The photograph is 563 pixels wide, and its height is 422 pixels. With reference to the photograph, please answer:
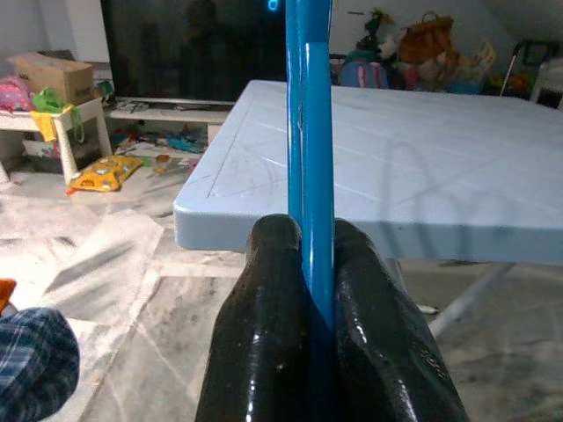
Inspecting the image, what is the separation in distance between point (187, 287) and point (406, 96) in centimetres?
93.2

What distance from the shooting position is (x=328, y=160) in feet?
0.27

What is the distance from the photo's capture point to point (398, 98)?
0.87 meters

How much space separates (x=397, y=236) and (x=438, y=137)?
1.047ft

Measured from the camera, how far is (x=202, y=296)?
4.001 feet

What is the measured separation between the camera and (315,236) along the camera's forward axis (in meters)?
0.07

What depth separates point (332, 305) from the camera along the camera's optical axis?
68 mm

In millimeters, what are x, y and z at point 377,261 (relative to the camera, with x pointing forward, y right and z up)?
(72, 19, -11)

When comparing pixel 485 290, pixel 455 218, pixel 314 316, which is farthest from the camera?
pixel 485 290

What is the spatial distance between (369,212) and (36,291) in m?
1.29

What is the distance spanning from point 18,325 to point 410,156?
1.515 feet

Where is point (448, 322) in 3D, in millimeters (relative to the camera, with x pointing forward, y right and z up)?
(625, 290, -200)

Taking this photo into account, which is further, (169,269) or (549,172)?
(169,269)

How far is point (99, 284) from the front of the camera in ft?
4.08

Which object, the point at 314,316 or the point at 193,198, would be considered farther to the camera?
the point at 193,198

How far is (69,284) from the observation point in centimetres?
123.6

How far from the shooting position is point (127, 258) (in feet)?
4.52

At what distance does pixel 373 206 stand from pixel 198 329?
90.4 centimetres

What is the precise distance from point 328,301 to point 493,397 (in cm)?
113.5

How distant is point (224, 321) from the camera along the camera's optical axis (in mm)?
62

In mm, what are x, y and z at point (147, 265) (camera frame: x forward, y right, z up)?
(1346, -519, -215)

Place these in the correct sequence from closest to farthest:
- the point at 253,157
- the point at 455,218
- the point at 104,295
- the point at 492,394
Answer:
the point at 455,218 → the point at 253,157 → the point at 492,394 → the point at 104,295

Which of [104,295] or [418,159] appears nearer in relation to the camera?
[418,159]
